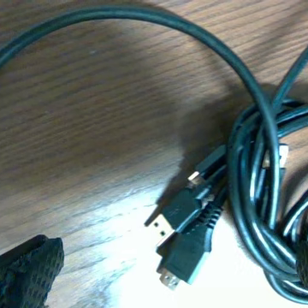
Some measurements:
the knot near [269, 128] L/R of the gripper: Right.
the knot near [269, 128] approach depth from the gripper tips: 5.0 centimeters.
